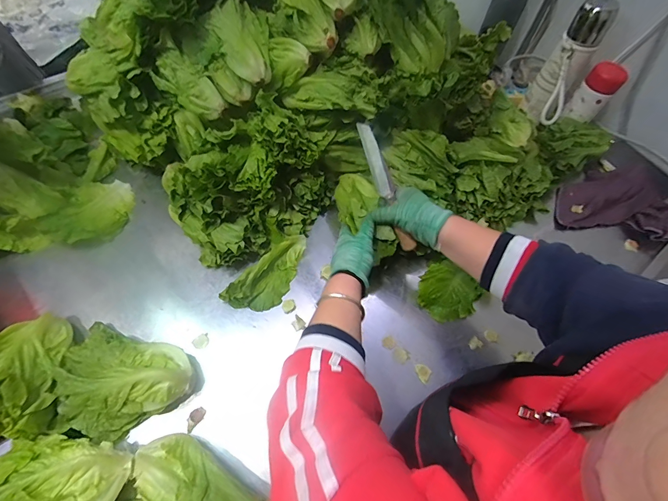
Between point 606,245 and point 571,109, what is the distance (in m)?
0.31

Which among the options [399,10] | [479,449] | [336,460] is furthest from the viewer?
[399,10]

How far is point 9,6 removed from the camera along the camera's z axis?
3.831 ft

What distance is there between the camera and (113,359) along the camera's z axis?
17.45 inches

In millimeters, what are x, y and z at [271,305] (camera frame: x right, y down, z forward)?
(-103, 89, 548)

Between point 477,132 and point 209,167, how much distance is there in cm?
57.0

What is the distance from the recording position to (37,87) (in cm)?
79.6

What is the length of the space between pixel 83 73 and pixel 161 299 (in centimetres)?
40.9

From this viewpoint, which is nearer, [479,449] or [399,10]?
[479,449]

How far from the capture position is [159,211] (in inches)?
24.65

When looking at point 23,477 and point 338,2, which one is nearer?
point 23,477

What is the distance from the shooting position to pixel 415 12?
537mm

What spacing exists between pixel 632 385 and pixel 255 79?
56.9 cm

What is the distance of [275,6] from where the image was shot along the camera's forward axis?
58.4cm

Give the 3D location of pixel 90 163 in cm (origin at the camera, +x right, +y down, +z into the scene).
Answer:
(-46.1, -16.5, 63.4)

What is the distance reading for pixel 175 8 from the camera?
0.47 metres

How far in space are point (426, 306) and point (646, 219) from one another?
1.645 feet

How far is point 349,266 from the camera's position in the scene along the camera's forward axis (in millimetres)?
449

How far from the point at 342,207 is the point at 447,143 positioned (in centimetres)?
24.6

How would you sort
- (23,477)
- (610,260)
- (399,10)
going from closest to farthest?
(23,477), (399,10), (610,260)

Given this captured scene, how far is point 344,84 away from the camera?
0.57 meters

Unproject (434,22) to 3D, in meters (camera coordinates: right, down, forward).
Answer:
(0.164, -0.373, 0.549)

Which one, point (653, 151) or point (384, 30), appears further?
point (653, 151)
